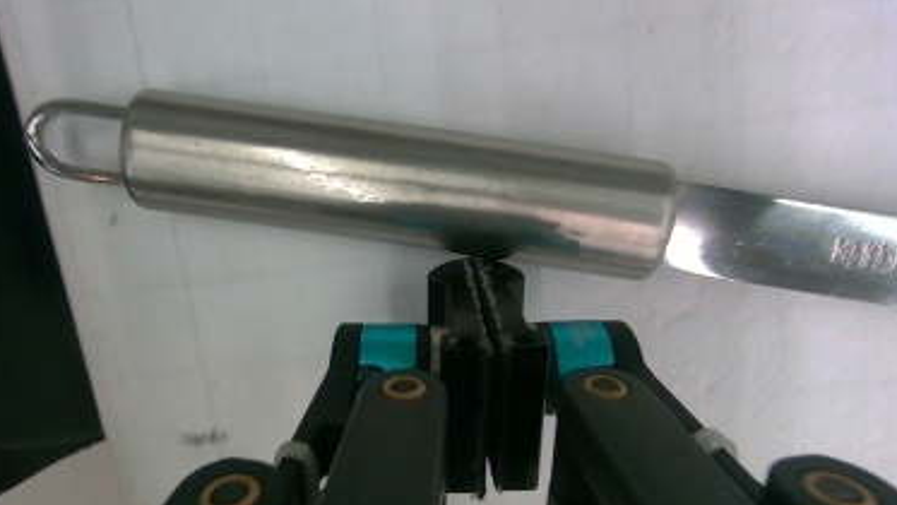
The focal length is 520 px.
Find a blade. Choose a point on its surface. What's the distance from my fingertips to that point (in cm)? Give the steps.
Where the fingertips would meet: pixel (456, 313), depth ≈ 11.2 cm
Blade: pixel (765, 241), depth ≈ 10.4 cm
Forward = object depth − fingertip depth = 10.4 − 11.2 = -0.8 cm
Right of the fingertips ≈ 6.1 cm
Down from the fingertips ≈ -1.5 cm
Total distance = √(forward² + right² + down²) = √((-0.8)² + 6.1² + (-1.5)²) = 6.3 cm
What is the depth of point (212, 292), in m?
0.111
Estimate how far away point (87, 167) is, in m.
0.107
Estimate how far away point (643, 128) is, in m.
0.102
